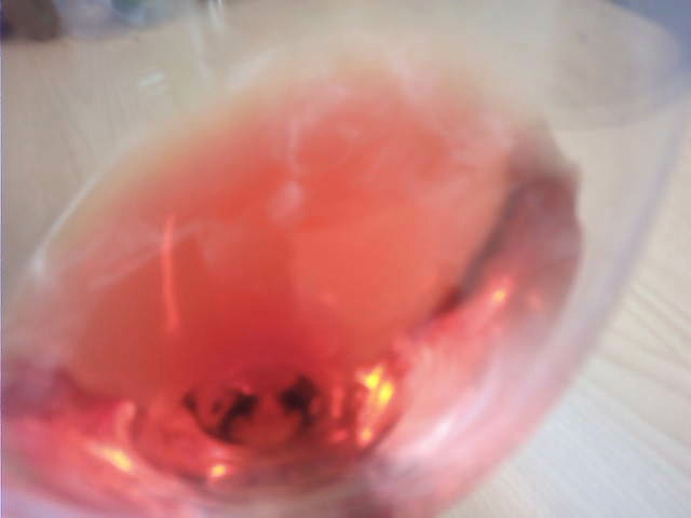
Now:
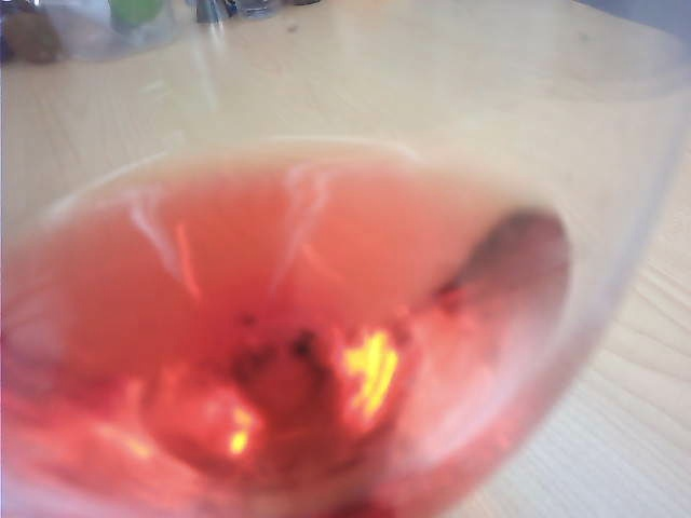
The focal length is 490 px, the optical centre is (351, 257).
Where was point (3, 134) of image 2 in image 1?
[11, 119]
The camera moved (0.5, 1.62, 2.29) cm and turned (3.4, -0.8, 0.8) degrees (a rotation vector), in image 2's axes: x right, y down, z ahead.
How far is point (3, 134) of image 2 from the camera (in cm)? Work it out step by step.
Match in image 1: (11, 119)
Lens distortion: small
Corrected for the turn = (11, 119) rotated by (-3.4, 0.8, -0.8) degrees = (24, 156)
Shift in y = 156 - 134 = 22 px
Pixels from centre = 156 - 257 = -101 px
Depth = (focal length × move down - pixels from centre × move ahead) / shift = (490 × 1.62 - (-101) × 2.29) / 22 = (793.8 - (-231.29)) / 22 = 1025.09 / 22 = 46.6 cm
